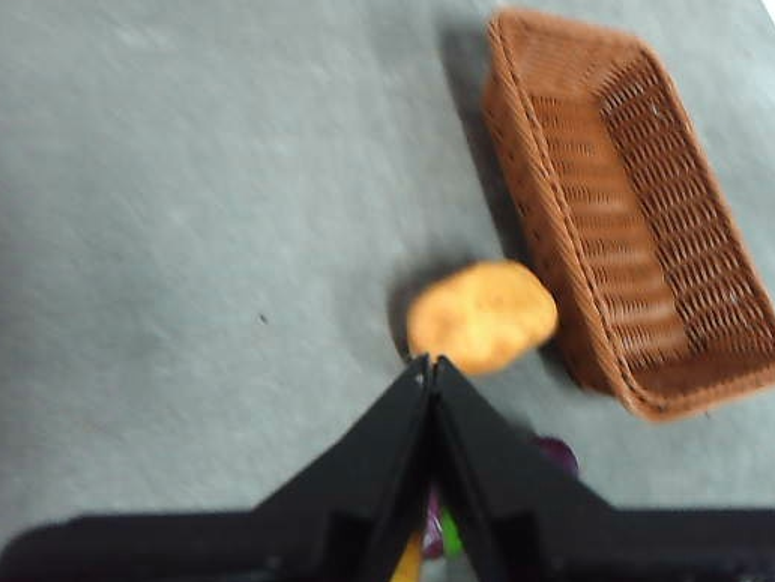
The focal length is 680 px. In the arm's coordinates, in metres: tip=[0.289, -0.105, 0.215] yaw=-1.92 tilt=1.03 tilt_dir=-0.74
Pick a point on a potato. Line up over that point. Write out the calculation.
Potato: pixel (482, 316)
Spot straight below the gripper: (165, 535)
Error right in the image ≈ 0.125 m
Error up in the image ≈ 0.105 m
Image right, in the arm's axes = (cos(yaw), sin(yaw)) = (cos(-1.92), sin(-1.92)) = (-0.342, -0.940)
Image up, in the arm's axes = (-sin(yaw), cos(yaw)) = (0.940, -0.342)
Move = error right × image right + error up × image up = 0.125 × (-0.342, -0.940) + 0.105 × (0.940, -0.342) = (0.056, -0.153) m
Target = tip + move = (0.289, -0.105) + (0.056, -0.153) = (0.345, -0.258) m
Distance to move = √(0.056² + (-0.153)²) = 0.163 m
Already lined up (within 0.02 m)? 0.163 ≥ 0.02, so no
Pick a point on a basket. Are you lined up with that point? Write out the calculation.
Basket: pixel (630, 212)
Spot straight below the gripper: (165, 535)
Error right in the image ≈ 0.305 m
Error up in the image ≈ 0.258 m
Image right, in the arm's axes = (cos(yaw), sin(yaw)) = (cos(-1.92), sin(-1.92)) = (-0.342, -0.940)
Image up, in the arm's axes = (-sin(yaw), cos(yaw)) = (0.940, -0.342)
Move = error right × image right + error up × image up = 0.305 × (-0.342, -0.940) + 0.258 × (0.940, -0.342) = (0.138, -0.375) m
Target = tip + move = (0.289, -0.105) + (0.138, -0.375) = (0.427, -0.480) m
Distance to move = √(0.138² + (-0.375)²) = 0.400 m
Lined up (within 0.02 m)? 0.400 ≥ 0.02, so no
